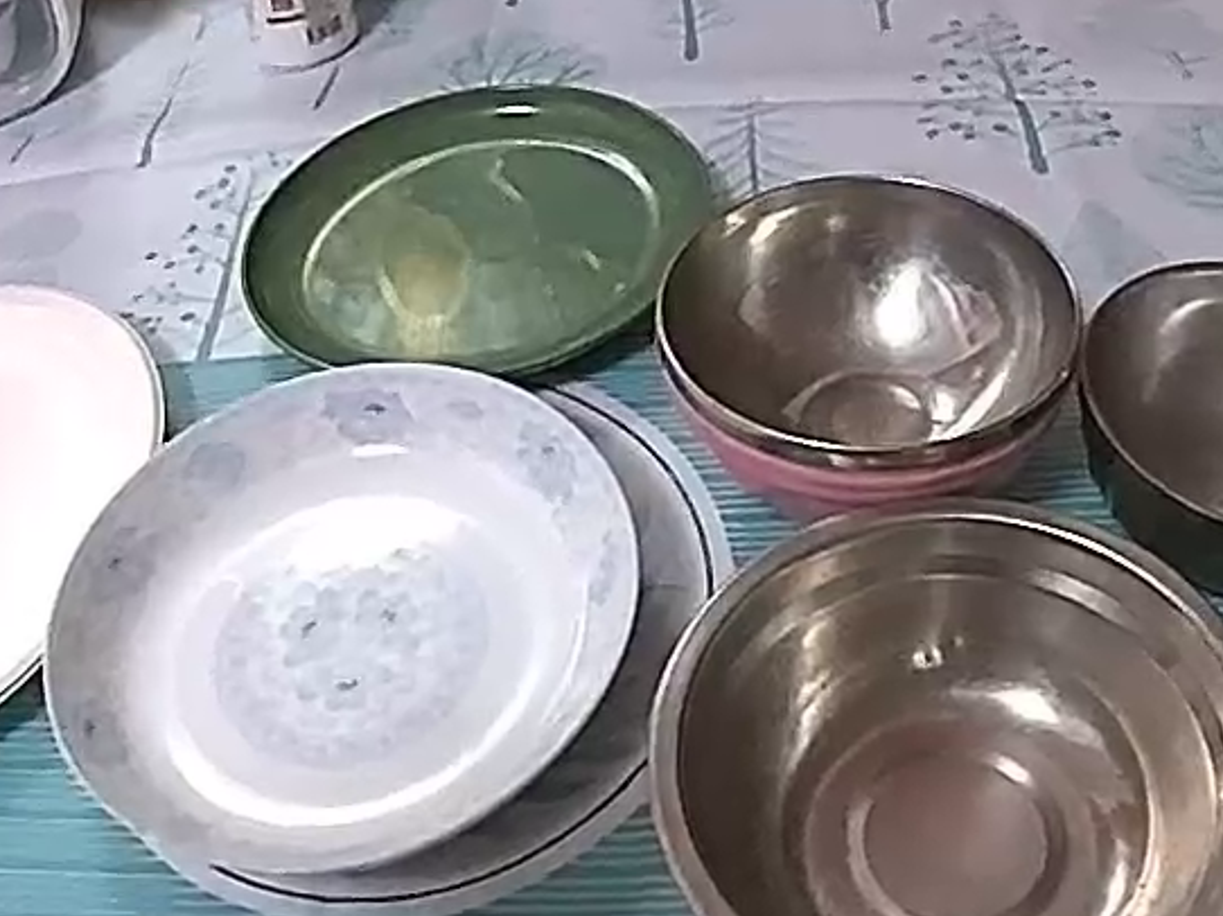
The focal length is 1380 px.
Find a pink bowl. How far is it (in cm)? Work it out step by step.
Location: (865, 344)
Edges: (670, 376), (1077, 302)
Apparent size = sqrt((1077 - 670)^2 + (376 - 302)^2) = 414 px
Real size: about 12.0 cm
Depth = focal length * real size / apparent size = 1380 * 12.0 / 414 = 40.0 cm
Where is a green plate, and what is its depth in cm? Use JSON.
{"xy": [479, 233], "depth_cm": 50.3}
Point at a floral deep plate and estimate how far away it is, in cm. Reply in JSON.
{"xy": [346, 608], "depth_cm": 40.8}
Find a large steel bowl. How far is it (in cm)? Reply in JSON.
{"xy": [969, 772], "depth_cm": 37.3}
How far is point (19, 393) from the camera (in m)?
0.466
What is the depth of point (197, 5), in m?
0.638
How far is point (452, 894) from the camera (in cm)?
35.6
